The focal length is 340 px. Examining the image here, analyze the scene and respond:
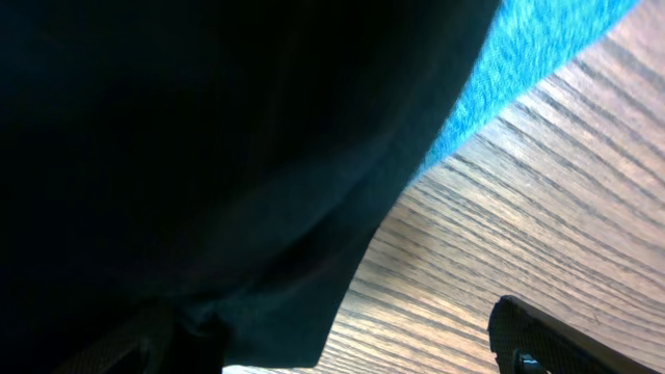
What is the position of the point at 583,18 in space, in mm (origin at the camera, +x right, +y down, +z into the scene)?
(58, -39, 78)

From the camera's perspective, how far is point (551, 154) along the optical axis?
11.6 centimetres

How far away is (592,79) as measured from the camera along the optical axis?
0.107m

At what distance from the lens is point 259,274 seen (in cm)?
11.4

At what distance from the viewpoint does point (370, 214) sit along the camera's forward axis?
10.9 cm

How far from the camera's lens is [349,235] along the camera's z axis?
4.36 inches

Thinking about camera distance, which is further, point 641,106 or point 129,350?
point 641,106

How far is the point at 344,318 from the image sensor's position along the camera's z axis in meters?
0.136

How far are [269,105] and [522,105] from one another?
0.264 ft

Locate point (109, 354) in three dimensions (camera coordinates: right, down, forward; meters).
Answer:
(-0.046, 0.034, 0.069)

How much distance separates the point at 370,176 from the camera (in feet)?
0.335

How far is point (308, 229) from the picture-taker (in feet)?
0.353

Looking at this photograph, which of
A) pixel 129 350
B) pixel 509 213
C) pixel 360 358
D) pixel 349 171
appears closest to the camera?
pixel 129 350

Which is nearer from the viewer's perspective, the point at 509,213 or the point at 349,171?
the point at 349,171

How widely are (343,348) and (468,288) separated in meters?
0.057

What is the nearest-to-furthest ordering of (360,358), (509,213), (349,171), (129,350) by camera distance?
1. (129,350)
2. (349,171)
3. (509,213)
4. (360,358)

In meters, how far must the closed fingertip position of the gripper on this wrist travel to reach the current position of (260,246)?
0.030

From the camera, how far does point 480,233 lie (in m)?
0.126

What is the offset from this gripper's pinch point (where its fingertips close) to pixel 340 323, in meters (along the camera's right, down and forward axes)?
(0.004, 0.021, 0.041)

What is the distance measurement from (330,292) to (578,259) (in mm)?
100

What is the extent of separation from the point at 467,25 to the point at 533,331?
0.073 m

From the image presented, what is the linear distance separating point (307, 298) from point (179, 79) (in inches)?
3.17

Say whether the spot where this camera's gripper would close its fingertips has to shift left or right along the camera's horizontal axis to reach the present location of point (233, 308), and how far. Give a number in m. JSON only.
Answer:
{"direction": "left", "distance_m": 0.034}

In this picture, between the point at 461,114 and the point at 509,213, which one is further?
the point at 509,213

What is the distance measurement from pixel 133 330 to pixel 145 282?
0.122 feet

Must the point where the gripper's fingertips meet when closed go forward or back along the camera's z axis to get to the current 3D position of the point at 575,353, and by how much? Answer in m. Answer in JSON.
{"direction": "back", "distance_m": 0.032}

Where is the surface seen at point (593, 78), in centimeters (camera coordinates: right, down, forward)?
(8.3, -3.5, 10.7)
